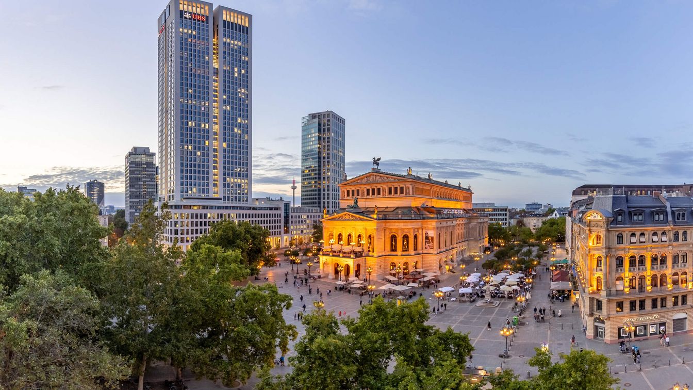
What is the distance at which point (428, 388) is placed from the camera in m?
21.1

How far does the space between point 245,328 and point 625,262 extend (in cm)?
4151

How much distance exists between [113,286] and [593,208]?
1954 inches

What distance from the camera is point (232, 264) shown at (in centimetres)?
4438

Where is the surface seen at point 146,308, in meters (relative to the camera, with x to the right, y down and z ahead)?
(-14.76, 8.34, 31.27)

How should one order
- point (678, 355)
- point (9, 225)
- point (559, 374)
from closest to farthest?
1. point (559, 374)
2. point (9, 225)
3. point (678, 355)

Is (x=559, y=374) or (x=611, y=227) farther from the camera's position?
(x=611, y=227)

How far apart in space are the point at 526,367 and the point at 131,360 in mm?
32479

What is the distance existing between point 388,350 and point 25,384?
19.6 metres

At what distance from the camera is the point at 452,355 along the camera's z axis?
85.0 feet

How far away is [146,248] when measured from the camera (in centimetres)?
3117

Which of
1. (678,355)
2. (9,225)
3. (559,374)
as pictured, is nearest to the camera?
(559,374)

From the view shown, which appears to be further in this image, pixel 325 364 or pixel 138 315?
pixel 138 315

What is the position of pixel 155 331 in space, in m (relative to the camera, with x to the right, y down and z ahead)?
(-14.31, 10.22, 31.80)

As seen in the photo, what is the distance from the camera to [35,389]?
22.2 meters

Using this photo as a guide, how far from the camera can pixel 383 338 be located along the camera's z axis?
2562cm

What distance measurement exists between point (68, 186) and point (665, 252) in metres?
62.6

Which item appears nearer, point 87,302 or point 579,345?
point 87,302

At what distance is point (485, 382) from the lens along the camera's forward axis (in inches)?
958

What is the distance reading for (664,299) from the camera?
48406mm

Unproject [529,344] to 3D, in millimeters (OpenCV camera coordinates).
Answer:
(19634, 16034, 45594)

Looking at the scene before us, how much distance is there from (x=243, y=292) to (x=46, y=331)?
14.5 metres

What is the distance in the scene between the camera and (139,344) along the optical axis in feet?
98.5
